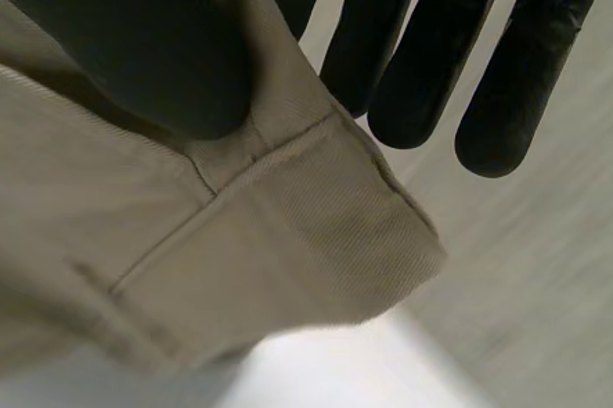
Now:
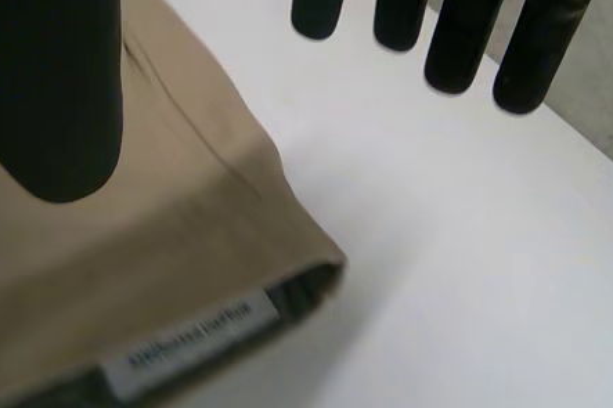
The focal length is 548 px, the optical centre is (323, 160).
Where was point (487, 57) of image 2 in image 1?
[473, 407]
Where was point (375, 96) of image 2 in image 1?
out of view
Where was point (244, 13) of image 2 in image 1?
[243, 375]
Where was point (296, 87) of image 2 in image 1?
out of view
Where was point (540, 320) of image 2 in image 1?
out of view
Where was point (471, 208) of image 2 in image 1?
out of view
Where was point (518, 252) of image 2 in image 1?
out of view
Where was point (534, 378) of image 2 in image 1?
out of view
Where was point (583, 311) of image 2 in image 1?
out of view
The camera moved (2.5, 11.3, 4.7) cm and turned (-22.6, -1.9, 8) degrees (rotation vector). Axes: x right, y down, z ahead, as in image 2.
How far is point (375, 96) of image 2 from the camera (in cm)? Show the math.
Match in image 1: out of view, so can't triangulate
Estimated depth ≈ 43.8 cm
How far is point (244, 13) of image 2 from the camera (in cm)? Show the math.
Match in image 1: (243, 375)
Lens distortion: small
Corrected for the turn = (243, 375) rotated by (22.6, 1.9, -8) degrees = (281, 156)
Parallax in y = 156 - 13 = 143 px
Pixels from centre = 156 - 160 = -4 px
Depth = (focal length * move down - pixels from centre * move ahead) / parallax = (548 * 11.3 - (-4) * 4.7) / 143 = (6192.4 - (-18.8)) / 143 = 6211.2 / 143 = 43.4 cm
